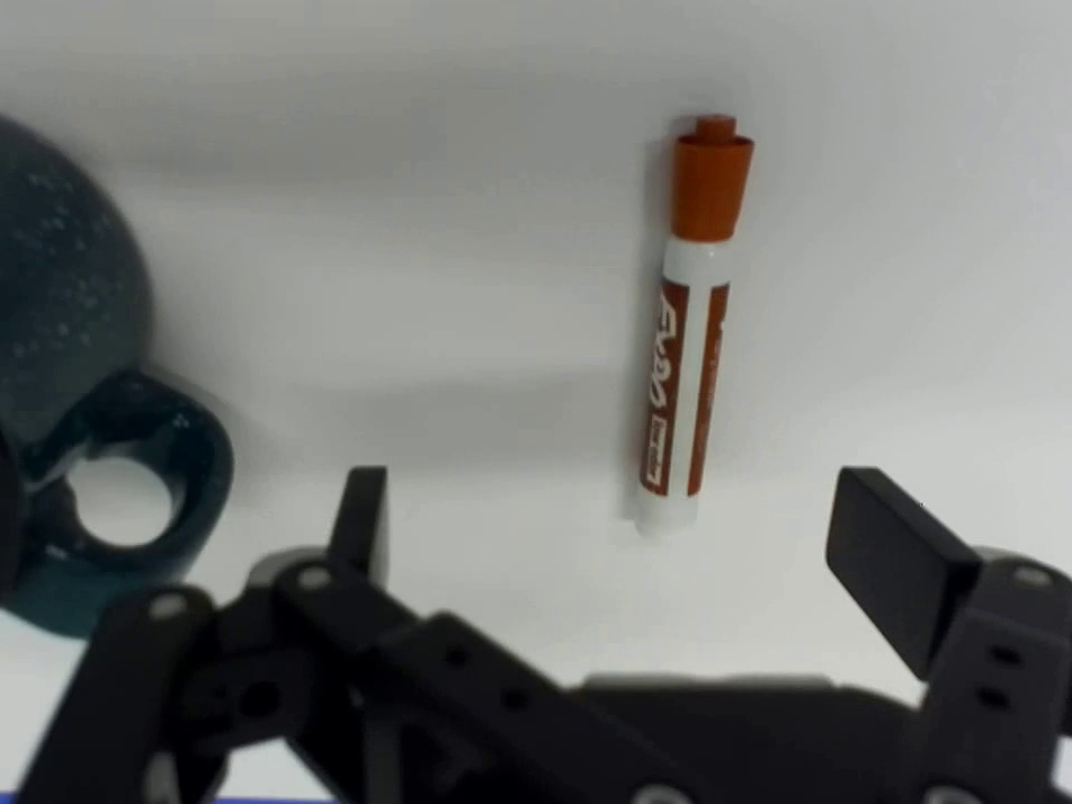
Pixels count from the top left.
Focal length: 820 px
In the real world, the longest dimension of the marker is about 0.12 meters.
In camera coordinates, the marker has a depth of 0.19 meters.
